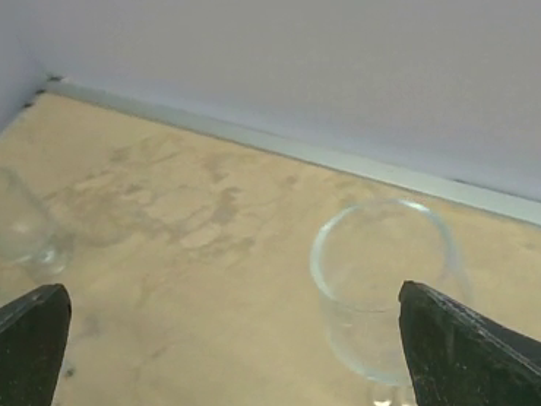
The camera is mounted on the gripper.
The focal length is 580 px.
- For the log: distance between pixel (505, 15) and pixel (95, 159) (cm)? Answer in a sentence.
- Between pixel (505, 15) and pixel (95, 159), the distance is 47.5 cm.
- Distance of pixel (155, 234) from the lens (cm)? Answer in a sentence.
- Looking through the camera, pixel (155, 234) is about 58.2 cm away.
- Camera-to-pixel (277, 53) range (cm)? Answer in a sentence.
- The camera sees pixel (277, 53) at a depth of 54.0 cm.
